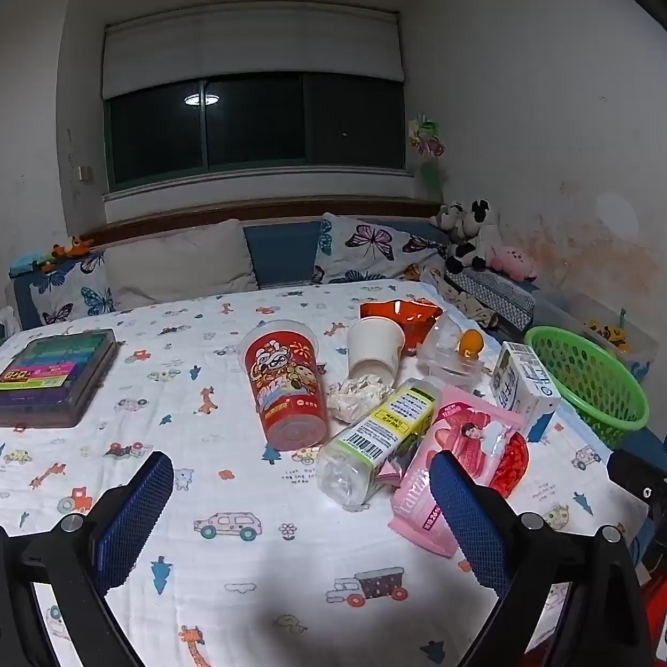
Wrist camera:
depth from camera, the butterfly pillow at [354, 249] vs the red printed cup at [277, 353]: farther
the on-screen vertical direction for getting the red printed cup at [277, 353] to the butterfly pillow at [354, 249] is up
